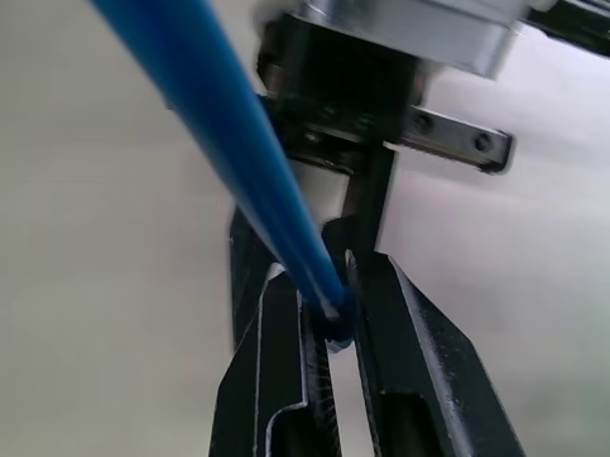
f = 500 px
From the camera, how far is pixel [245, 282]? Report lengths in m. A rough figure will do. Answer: 0.16 metres
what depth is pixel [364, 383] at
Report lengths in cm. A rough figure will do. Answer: 7 centimetres
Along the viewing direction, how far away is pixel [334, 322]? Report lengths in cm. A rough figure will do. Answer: 8 centimetres
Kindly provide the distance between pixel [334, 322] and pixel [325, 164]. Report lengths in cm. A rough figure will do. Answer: 9 centimetres
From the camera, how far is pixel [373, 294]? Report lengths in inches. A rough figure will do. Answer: 3 inches
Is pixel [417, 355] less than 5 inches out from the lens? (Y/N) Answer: Y
